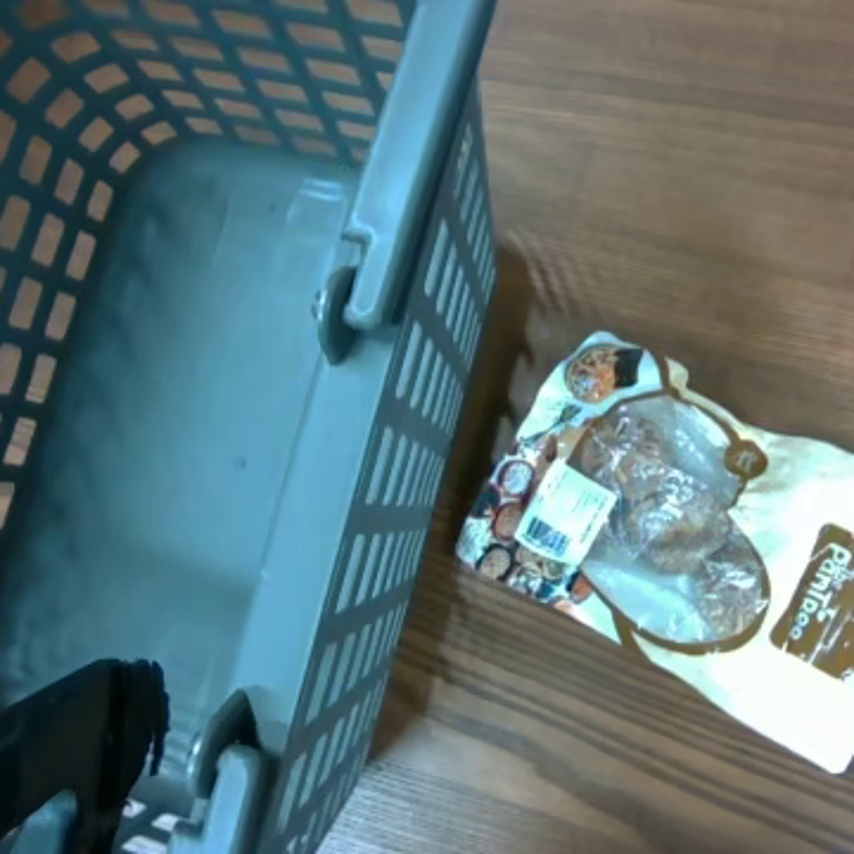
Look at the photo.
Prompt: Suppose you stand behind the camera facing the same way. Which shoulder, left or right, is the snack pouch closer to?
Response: Right.

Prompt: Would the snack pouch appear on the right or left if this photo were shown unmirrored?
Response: Right.

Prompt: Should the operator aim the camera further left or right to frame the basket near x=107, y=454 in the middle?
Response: Left.

